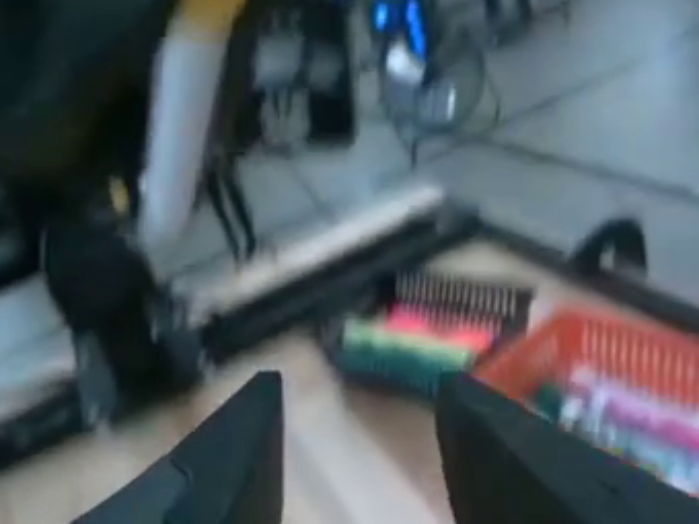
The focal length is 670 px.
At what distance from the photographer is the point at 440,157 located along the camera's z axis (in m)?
3.327

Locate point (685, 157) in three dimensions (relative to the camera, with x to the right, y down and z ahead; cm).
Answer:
(125.2, -39.1, 260.4)

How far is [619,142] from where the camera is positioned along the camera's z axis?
2.885 metres

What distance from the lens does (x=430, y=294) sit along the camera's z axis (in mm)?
573

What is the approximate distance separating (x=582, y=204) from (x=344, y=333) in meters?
2.167

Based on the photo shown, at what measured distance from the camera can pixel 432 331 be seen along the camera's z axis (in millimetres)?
542

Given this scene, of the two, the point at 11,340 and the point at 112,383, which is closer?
the point at 112,383

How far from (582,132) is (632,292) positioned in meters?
2.735

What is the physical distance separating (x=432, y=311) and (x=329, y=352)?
0.318 feet

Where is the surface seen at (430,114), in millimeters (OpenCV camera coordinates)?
(413, -767, 3534)

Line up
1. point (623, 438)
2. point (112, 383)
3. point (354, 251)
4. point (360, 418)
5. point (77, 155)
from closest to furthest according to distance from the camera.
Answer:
point (77, 155) → point (623, 438) → point (360, 418) → point (112, 383) → point (354, 251)

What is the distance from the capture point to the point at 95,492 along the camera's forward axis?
1.687ft

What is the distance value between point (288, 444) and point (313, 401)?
1.95 inches

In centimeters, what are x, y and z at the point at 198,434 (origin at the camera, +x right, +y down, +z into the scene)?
(-1.9, 2.1, 8.0)

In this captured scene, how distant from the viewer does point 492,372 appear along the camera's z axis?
17.11 inches

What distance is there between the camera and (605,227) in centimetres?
58.1

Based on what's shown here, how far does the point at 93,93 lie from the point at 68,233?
1.410 feet

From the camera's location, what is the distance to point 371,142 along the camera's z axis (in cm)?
378.2

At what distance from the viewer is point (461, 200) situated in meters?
0.752

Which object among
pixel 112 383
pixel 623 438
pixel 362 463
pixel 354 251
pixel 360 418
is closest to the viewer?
pixel 623 438

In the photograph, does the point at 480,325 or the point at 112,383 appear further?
the point at 112,383

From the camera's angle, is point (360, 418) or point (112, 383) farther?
point (112, 383)

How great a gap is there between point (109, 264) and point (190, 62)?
0.441 m
